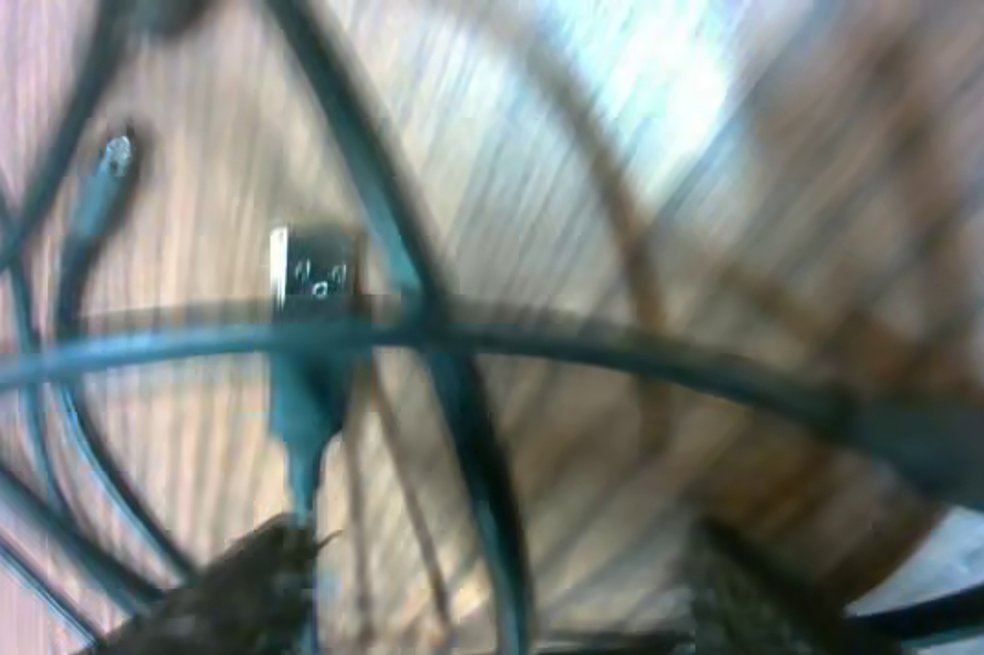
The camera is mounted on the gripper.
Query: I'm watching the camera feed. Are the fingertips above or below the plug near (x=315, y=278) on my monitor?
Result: The fingertips appear below the plug near (x=315, y=278) in the picture.
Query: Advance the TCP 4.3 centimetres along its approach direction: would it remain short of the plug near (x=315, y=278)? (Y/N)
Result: N.
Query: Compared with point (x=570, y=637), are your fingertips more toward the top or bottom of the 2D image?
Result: The fingertips are closer to the top edge than point (x=570, y=637).
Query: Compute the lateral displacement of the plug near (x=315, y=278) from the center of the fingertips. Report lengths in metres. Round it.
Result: Approximately 0.04 metres to the left.
